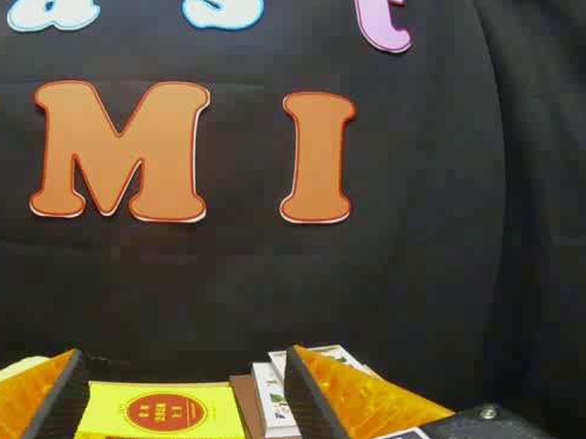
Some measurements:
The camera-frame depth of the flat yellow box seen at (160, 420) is 49.5 centimeters.
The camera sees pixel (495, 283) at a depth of 90.5 centimeters.
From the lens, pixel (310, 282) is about 81.4 centimeters away.
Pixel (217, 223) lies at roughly 74.6 centimeters from the camera.
